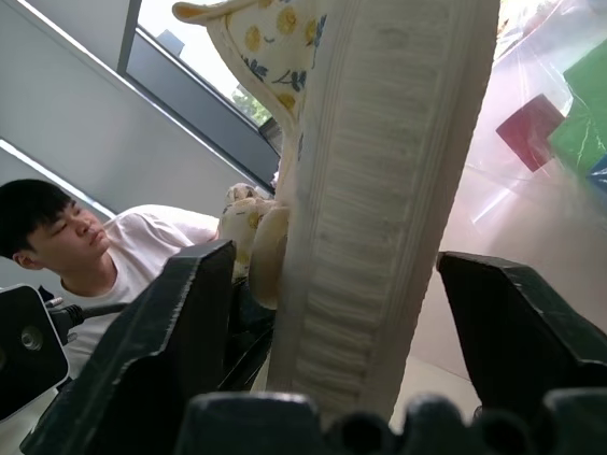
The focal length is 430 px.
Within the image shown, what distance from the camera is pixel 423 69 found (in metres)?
0.085

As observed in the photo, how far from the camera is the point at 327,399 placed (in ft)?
0.310

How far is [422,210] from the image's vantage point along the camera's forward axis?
0.088m

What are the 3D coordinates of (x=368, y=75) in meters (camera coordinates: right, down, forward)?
(0.013, -0.031, 0.087)

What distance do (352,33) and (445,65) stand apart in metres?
0.020

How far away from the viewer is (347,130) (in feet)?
0.297

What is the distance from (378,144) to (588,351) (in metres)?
0.052

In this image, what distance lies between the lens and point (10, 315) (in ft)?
0.532

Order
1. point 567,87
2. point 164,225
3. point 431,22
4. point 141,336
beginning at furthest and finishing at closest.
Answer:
point 164,225, point 567,87, point 431,22, point 141,336

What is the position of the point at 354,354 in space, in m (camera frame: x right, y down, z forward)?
(0.011, 0.028, 0.093)

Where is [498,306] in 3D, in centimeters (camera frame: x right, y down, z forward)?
(3.6, 1.4, 7.7)

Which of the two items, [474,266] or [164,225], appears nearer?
[474,266]

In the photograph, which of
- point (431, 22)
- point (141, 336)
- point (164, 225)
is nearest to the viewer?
point (141, 336)

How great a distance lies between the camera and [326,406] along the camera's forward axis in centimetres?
9.5

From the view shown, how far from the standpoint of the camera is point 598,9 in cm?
30.0

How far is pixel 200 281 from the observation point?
76 millimetres

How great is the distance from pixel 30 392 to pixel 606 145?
0.331 metres

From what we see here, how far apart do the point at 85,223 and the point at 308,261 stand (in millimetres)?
1010

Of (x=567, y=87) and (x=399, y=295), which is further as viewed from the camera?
(x=567, y=87)

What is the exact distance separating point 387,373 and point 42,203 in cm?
105.6

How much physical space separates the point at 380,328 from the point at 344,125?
4.4cm

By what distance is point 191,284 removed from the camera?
0.235 ft

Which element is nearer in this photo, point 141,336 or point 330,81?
point 141,336
